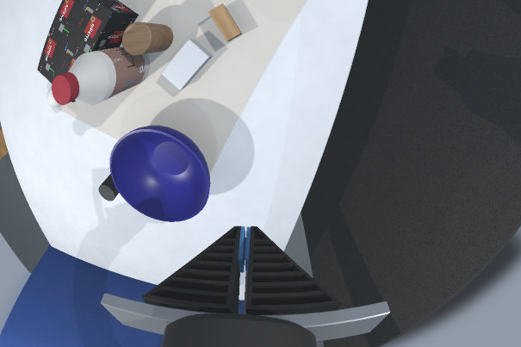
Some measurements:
Measured from the fingertips, the bowl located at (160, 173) is 289 millimetres away.
When the box located at (83, 28) and the block located at (186, 64) are compared by distance to the fingertips, the closer is the block.
The gap between the jaw tips and the block located at (225, 22) is about 236 millimetres.
Between point (183, 252) and the cylinder located at (108, 189), the closer to the fingers is the cylinder located at (108, 189).
Measured left/right from the fingertips, the cylinder located at (146, 38) sits 114 millimetres left.
